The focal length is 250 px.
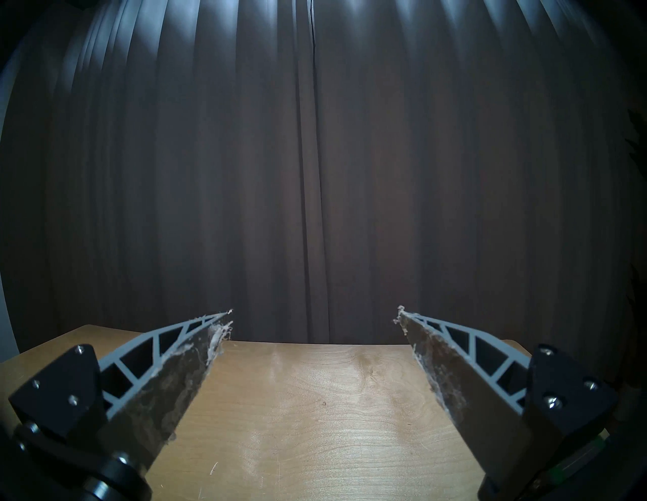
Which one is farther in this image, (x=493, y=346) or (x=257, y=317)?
(x=257, y=317)

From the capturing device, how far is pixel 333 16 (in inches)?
36.70

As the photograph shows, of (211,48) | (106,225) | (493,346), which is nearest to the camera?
(493,346)

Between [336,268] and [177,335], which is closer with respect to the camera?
[177,335]

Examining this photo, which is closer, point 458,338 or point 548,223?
point 458,338

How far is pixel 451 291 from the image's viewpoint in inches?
40.06

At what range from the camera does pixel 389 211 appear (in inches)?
39.49

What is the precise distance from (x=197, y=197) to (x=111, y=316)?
86.3 centimetres

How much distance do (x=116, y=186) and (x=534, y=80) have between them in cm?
206.2

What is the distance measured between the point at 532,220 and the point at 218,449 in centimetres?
129.5

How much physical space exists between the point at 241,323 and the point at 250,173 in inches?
26.14

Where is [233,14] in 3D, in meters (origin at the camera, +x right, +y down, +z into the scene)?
(-0.414, -1.120, 0.960)

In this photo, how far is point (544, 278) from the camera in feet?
3.07

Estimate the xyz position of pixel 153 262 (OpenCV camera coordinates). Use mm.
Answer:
(-797, 66, 1110)

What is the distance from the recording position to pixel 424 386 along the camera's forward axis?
38.7 cm

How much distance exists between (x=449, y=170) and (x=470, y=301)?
1.866 ft

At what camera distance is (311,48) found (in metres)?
0.94

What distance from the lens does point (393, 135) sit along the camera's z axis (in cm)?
97.0

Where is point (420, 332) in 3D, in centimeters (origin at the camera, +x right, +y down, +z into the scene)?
(4.0, 3.3, 9.4)

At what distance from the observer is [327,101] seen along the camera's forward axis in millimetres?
975

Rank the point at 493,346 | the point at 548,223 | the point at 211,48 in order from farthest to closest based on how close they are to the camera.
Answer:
the point at 211,48 → the point at 548,223 → the point at 493,346

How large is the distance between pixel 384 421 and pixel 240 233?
35.42 inches

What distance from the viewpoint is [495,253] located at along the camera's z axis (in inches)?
38.62
